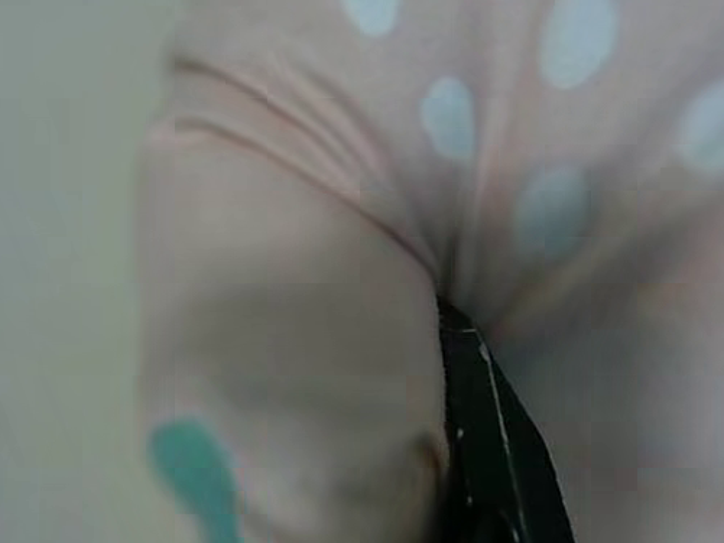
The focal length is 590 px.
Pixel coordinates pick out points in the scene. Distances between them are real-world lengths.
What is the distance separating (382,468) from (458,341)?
1.9cm

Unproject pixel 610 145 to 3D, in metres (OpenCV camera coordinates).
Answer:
(0.035, -0.018, 0.083)

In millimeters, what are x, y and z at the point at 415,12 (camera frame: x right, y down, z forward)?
(8, -36, 83)

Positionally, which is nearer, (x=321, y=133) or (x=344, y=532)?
(x=344, y=532)

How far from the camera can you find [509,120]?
0.085 m

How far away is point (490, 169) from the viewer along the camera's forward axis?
88mm

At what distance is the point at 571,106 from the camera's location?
0.083 m

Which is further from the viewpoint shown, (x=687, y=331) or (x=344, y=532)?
(x=687, y=331)

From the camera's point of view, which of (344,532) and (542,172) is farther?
(542,172)

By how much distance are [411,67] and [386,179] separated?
0.016 metres

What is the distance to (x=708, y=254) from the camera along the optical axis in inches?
3.40

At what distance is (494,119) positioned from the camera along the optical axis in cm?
8.5

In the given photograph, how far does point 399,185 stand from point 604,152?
1.15 inches

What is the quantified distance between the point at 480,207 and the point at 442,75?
0.020 meters

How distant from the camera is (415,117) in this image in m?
0.086

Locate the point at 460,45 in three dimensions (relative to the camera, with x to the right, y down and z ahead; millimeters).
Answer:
(14, -31, 83)

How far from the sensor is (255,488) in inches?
2.64

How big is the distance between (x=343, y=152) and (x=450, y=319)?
2.9 cm

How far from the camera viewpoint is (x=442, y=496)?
2.68 inches

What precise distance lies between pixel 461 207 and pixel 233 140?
0.036 meters

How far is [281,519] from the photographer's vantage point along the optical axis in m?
0.066
